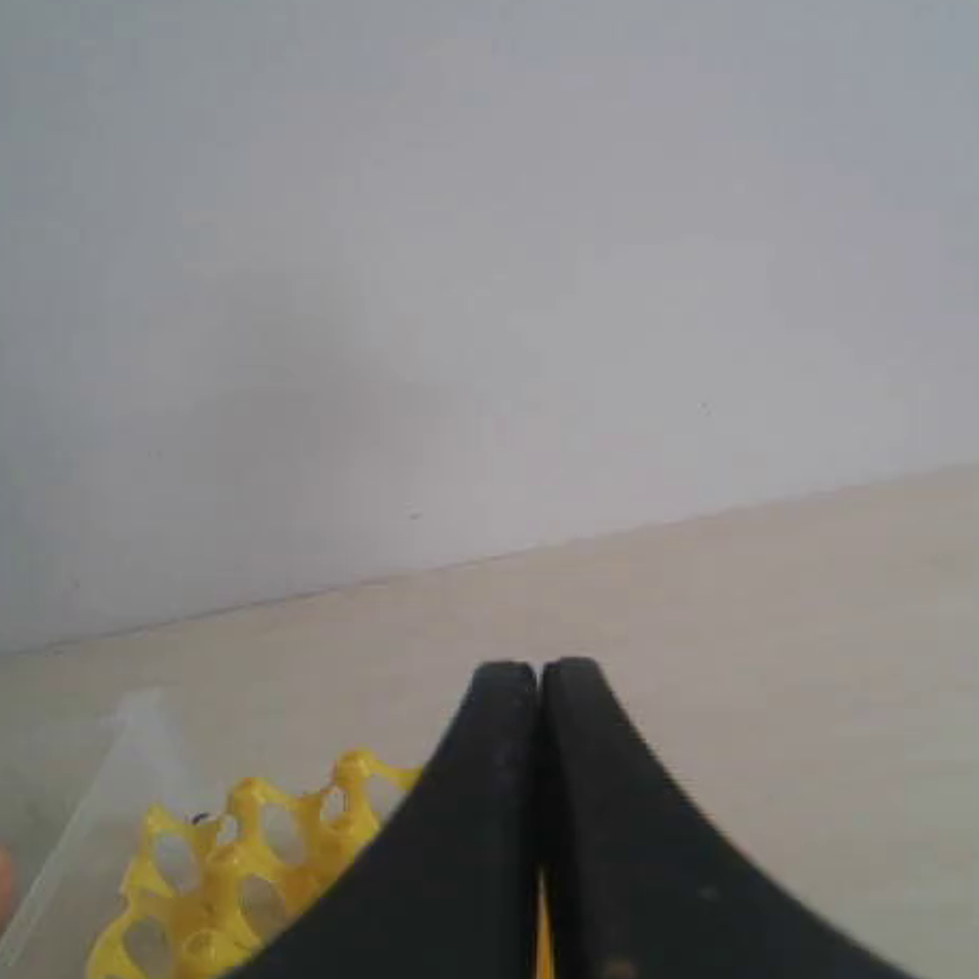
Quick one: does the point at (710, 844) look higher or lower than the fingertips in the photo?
lower

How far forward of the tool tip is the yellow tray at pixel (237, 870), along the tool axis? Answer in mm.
approx. 230 mm

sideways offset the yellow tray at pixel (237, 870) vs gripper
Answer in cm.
left by 11.0 cm

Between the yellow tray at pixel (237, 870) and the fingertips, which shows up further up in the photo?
the fingertips

